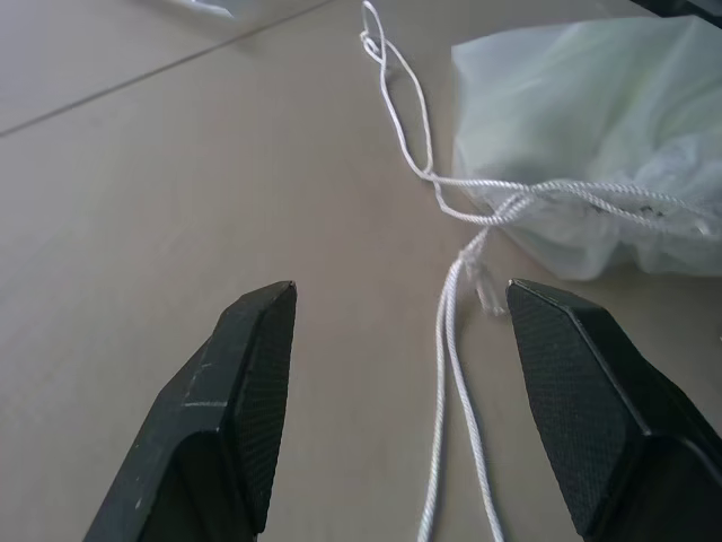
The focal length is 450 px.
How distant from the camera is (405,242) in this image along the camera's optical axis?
238mm

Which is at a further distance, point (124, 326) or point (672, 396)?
point (124, 326)

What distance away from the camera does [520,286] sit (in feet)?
0.328

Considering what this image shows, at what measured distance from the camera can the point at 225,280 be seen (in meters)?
0.205

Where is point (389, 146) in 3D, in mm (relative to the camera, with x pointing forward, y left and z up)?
(279, -17, 78)

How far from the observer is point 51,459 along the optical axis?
15.3 cm

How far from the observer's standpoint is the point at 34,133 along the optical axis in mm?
226

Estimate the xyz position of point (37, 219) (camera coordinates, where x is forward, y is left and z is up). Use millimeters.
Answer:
(201, 148, 23)

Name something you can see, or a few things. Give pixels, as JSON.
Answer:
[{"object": "towel", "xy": [588, 146]}]

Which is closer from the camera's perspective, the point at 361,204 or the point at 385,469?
the point at 385,469

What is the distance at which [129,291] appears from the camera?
0.193 meters

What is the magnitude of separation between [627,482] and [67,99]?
0.298m

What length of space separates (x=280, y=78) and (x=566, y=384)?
0.279m

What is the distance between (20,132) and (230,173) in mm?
105

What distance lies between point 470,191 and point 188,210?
14.8 cm

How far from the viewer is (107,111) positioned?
0.810 ft

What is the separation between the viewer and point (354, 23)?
35.0 centimetres

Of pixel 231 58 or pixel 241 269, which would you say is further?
pixel 231 58
